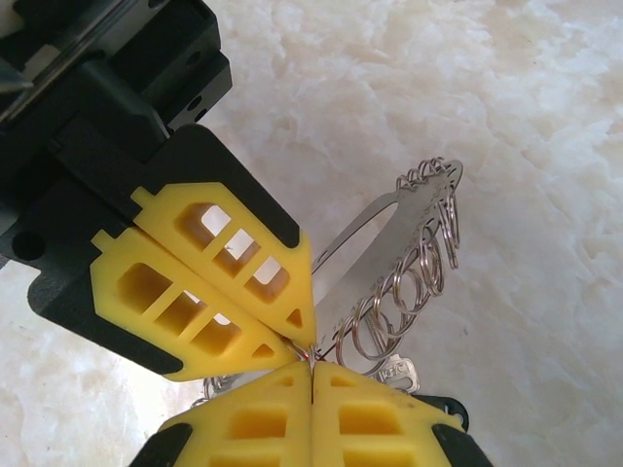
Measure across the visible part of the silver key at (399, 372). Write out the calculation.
True size ~ 2.1 cm
Opposite edges: (383, 366), (417, 379)
Size in the image = sqrt((417 - 383)**2 + (379 - 366)**2) = 36 px
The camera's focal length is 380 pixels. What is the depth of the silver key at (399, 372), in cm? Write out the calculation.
Distance from the camera = focal length * true size / size in the image = 380 * 2.1 / 36 = 22.2 cm
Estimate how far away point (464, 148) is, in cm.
28.0
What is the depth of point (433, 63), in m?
0.32
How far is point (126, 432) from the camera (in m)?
0.22
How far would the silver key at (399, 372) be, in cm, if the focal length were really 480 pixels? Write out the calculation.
Distance from the camera = focal length * true size / size in the image = 480 * 2.1 / 36 = 28.0 cm
